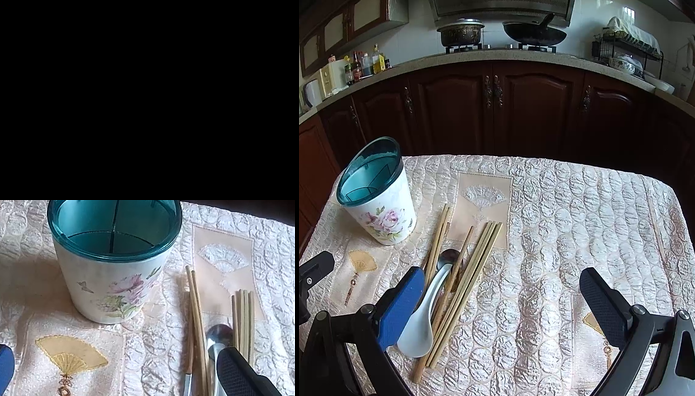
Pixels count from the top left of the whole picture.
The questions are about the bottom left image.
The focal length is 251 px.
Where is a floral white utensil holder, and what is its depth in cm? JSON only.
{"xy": [114, 257], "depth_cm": 18.4}
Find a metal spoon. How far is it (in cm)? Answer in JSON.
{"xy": [220, 335], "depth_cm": 26.1}
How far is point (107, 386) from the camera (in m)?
0.226
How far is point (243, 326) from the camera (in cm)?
27.9
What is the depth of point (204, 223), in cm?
34.2
